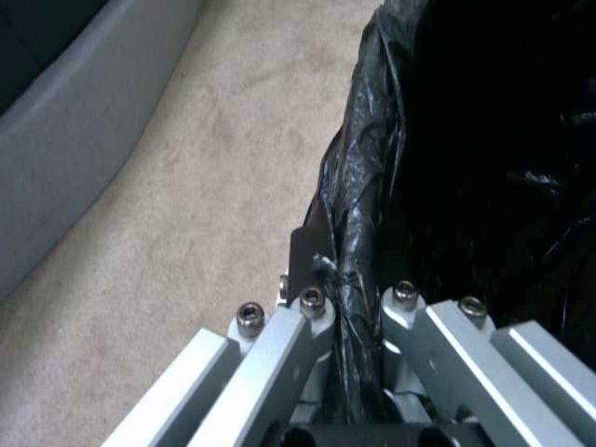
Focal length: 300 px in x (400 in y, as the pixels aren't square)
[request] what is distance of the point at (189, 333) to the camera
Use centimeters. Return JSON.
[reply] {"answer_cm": 46.5}
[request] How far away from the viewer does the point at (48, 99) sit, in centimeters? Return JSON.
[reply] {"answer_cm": 48.7}
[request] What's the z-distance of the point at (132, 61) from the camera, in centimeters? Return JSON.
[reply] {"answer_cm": 64.1}
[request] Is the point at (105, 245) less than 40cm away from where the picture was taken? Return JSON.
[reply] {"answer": false}
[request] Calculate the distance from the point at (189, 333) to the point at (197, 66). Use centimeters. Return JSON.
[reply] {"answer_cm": 56.9}
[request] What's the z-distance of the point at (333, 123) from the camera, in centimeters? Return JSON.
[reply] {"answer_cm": 62.9}
